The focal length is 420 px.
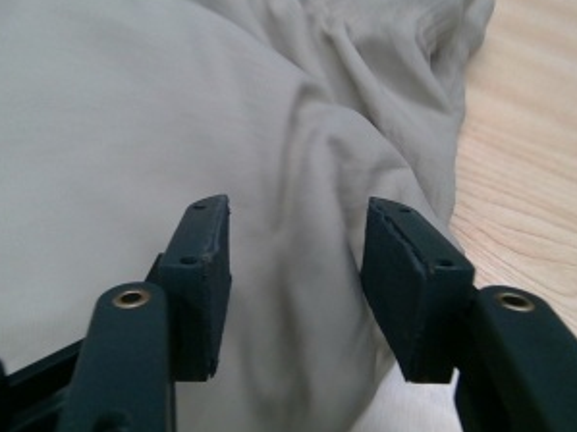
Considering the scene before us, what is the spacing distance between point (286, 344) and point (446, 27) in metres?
0.180

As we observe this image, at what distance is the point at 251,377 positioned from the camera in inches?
4.73

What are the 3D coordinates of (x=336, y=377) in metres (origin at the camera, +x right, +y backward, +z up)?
(0.013, -0.118, -0.045)

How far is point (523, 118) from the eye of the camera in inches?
7.83

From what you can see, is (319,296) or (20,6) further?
(20,6)

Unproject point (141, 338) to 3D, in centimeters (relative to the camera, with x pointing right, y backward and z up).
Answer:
(-2.2, -6.0, -1.8)

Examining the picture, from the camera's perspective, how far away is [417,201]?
165 millimetres

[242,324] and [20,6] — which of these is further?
[20,6]

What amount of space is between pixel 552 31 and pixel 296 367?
0.233 metres

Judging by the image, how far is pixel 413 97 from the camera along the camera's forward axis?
7.85 inches

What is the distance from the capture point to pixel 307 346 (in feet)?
0.412

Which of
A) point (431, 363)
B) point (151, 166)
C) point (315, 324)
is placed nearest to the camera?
point (431, 363)

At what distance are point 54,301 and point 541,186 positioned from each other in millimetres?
193

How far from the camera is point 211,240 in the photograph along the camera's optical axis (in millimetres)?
84

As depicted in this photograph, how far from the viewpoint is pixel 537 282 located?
0.154m

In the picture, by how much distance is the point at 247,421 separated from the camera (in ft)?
0.367

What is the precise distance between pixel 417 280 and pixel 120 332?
5.1cm
